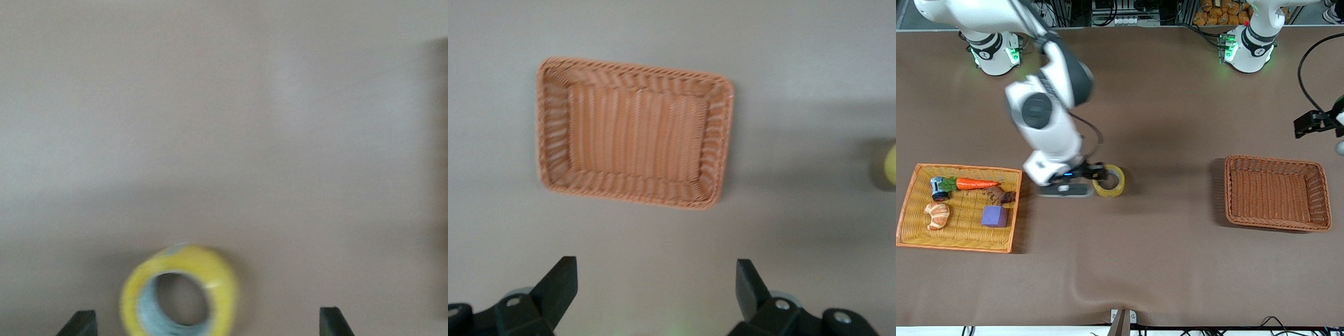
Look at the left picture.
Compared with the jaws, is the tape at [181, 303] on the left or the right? Left.
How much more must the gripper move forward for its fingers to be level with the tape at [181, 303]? 24.9 centimetres.
